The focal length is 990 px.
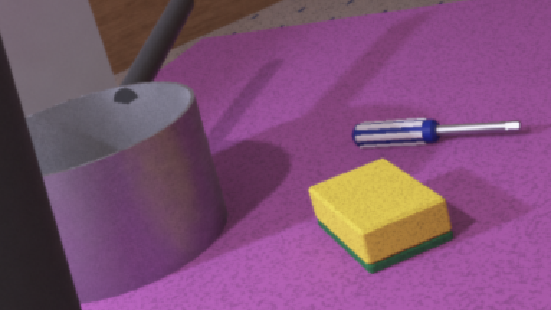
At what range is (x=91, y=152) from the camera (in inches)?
31.45

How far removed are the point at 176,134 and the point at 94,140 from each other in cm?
15.3

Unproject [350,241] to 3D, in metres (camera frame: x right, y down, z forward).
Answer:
(0.046, 0.054, 0.616)

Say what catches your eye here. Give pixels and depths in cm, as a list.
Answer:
- pot (135, 188): 64.7 cm
- sponge (381, 215): 60.2 cm
- screwdriver (420, 131): 75.1 cm

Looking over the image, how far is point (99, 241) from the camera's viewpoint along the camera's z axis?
0.65 m

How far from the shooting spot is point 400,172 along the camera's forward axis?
65.3 centimetres

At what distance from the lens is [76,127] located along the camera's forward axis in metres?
0.79

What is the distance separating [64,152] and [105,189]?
0.541 ft

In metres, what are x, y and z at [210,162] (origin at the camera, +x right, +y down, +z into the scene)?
(-0.046, 0.005, 0.712)

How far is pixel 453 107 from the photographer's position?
817mm

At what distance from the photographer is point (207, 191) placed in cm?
69.8

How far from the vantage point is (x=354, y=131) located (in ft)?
2.56

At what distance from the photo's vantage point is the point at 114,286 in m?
0.66
